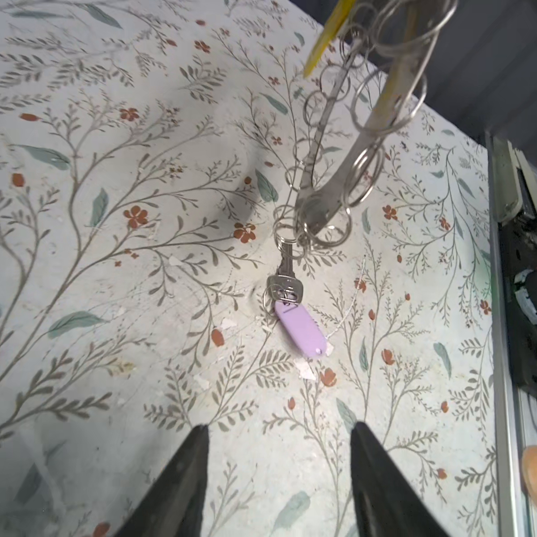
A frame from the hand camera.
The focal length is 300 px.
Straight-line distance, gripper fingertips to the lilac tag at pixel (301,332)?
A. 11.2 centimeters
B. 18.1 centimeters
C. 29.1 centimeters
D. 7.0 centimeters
A

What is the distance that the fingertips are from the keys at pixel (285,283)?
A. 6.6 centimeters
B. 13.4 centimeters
B

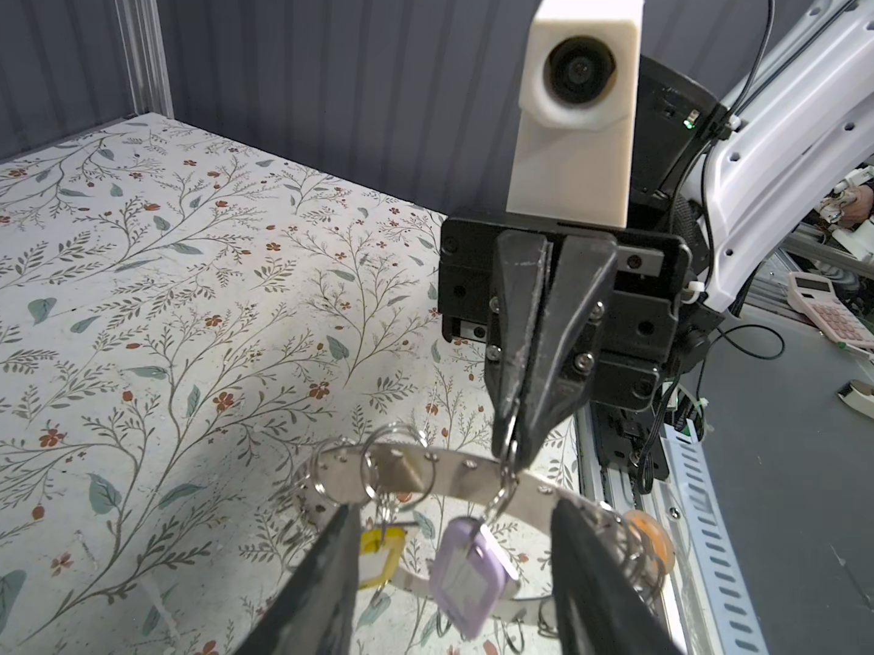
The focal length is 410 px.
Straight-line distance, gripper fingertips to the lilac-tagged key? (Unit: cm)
2.8 centimeters

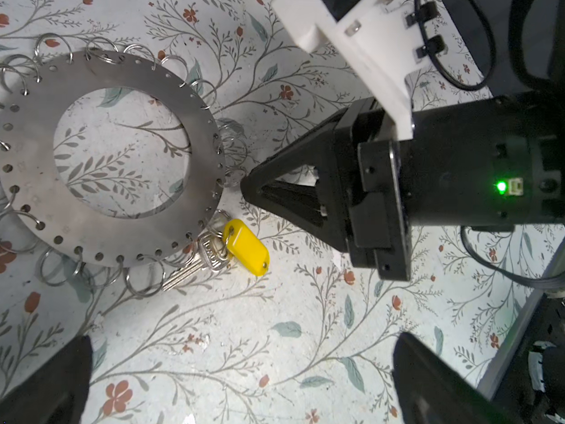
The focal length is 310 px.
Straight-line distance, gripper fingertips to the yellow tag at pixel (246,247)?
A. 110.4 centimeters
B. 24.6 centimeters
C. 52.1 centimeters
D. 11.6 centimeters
D

